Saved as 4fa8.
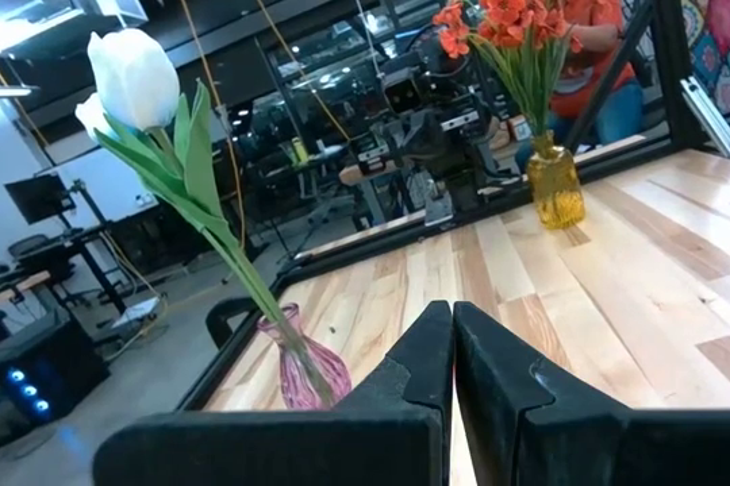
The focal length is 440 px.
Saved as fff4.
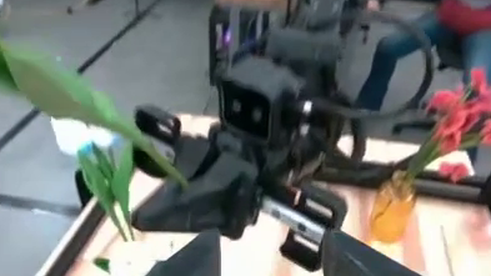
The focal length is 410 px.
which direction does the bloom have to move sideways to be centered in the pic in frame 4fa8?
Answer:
right
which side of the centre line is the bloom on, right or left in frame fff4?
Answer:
right
